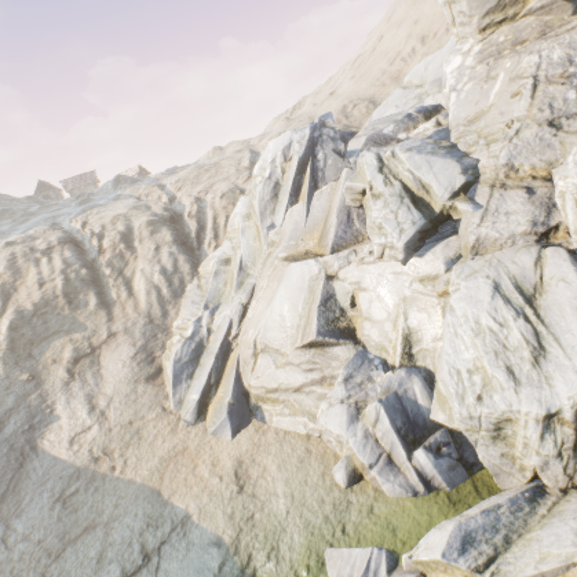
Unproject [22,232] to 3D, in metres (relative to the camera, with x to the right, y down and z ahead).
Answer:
(-25.42, -5.68, 43.45)

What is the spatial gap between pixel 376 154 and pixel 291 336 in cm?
868

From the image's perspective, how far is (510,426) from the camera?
1174 centimetres

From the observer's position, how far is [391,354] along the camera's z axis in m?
16.1

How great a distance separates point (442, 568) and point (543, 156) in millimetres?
12894

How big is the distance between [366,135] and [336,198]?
3.99 metres

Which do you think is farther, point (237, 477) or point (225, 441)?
point (225, 441)

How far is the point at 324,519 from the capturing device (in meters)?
13.9

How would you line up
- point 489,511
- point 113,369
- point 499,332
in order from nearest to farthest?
point 489,511 < point 499,332 < point 113,369

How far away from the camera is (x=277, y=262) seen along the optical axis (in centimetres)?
2179

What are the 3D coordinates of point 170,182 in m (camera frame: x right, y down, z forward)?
(-12.88, -11.81, 47.99)

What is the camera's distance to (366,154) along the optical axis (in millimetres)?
18676

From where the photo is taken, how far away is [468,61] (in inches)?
766

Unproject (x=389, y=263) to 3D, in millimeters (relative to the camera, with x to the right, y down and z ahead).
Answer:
(4055, -1064, 17460)

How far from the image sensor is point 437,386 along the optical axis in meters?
14.5

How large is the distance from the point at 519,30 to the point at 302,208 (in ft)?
41.8

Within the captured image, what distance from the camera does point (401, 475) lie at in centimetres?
1368

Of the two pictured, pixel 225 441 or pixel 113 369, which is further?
pixel 113 369

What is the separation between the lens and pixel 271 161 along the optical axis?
83.0ft

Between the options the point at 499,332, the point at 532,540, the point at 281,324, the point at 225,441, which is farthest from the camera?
the point at 281,324

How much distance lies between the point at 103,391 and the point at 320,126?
702 inches

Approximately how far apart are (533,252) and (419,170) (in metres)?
5.57

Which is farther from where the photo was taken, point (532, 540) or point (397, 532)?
point (397, 532)
